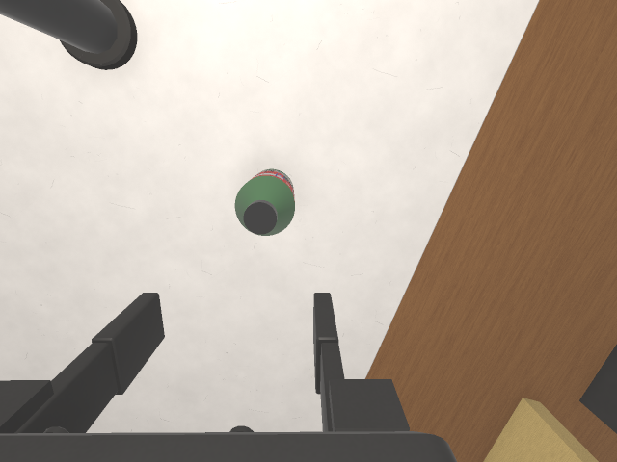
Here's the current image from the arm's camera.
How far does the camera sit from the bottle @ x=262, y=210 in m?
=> 0.278 meters
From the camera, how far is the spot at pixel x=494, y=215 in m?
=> 1.315 meters
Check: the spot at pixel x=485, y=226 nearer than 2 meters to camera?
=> Yes
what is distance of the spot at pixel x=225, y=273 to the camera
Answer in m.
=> 0.489 meters
